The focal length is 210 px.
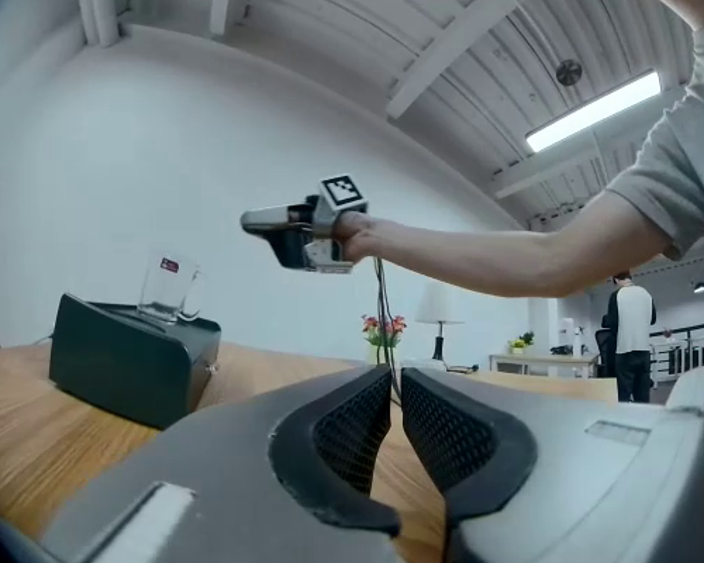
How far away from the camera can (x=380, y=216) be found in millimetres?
1532

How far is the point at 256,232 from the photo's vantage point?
288mm

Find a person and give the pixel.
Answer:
(625, 332)

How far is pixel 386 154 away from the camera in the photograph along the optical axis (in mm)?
1592

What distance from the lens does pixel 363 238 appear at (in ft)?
0.921

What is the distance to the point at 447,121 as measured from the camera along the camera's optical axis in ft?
5.265

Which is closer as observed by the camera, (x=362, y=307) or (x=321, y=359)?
(x=321, y=359)

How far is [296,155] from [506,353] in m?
2.957

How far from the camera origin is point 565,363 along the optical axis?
1.048m

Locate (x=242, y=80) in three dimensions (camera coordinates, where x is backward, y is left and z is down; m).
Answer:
(-1.126, 0.893, -1.456)

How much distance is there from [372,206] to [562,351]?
8.425ft

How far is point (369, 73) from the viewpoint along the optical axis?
1.348 metres

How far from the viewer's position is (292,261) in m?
0.314

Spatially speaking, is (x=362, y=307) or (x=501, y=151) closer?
(x=362, y=307)

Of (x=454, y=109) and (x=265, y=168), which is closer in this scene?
(x=265, y=168)

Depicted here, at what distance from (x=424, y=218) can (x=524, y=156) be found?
1540mm

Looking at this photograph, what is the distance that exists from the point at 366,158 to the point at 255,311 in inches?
53.53

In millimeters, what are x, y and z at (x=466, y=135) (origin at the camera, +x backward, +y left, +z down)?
(-1692, -1170, -1518)
